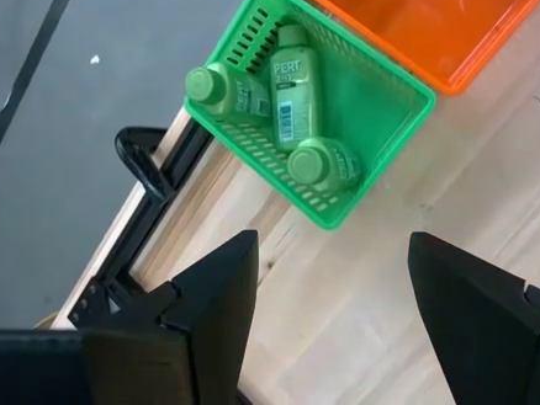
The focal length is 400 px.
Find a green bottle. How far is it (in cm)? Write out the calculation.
Position in the image: (294, 59)
Edges: (272, 88), (318, 86)
Apparent size = sqrt((318 - 272)^2 + (88 - 86)^2) = 46 px
True size ≈ 3.7 cm
Distance = focal length * true size / apparent size = 400 * 3.7 / 46 = 32.2 cm
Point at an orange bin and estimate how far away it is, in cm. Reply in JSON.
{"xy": [437, 11], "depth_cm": 29.0}
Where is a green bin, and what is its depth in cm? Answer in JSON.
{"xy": [379, 102], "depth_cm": 30.7}
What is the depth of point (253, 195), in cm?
35.3
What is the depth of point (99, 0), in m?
1.47
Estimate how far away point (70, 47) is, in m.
1.52
